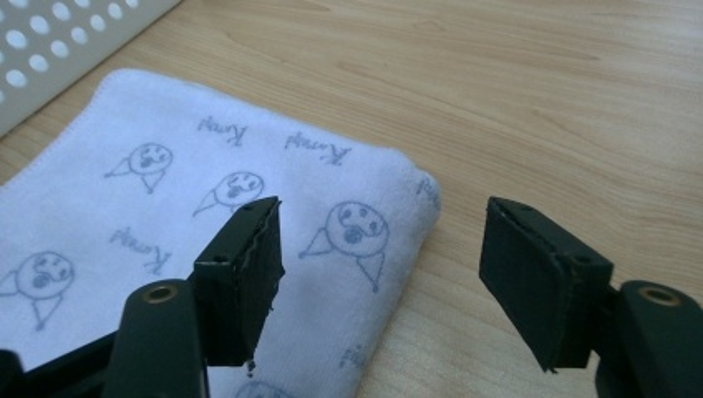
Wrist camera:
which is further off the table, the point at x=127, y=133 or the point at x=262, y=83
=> the point at x=127, y=133
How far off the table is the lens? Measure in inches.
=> approx. 6 inches
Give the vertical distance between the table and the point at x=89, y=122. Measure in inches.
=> approx. 1 inch
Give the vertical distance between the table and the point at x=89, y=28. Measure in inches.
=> approx. 1 inch
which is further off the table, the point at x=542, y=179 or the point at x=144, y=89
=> the point at x=144, y=89
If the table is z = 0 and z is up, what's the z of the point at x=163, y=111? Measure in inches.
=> approx. 1 inch
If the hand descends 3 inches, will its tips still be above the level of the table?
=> no
